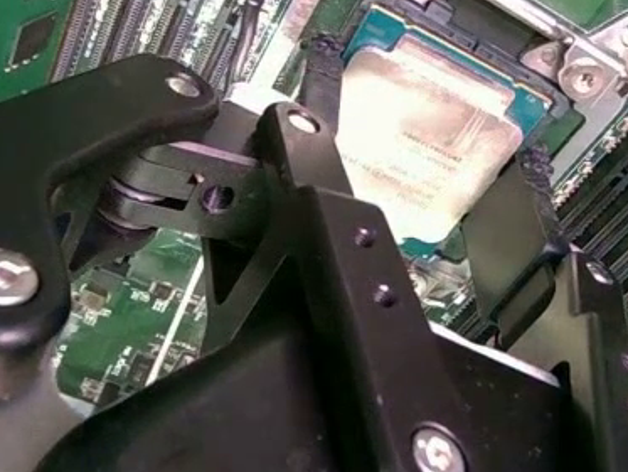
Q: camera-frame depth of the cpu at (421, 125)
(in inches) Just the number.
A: 5.6
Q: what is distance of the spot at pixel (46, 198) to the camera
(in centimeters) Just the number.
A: 7.4
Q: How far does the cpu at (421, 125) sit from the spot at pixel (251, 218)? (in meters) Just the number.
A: 0.051
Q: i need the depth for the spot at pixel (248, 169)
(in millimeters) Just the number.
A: 103
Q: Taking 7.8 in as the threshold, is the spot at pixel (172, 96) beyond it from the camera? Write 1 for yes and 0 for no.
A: 0
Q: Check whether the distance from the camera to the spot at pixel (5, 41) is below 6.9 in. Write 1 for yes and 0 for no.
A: 1
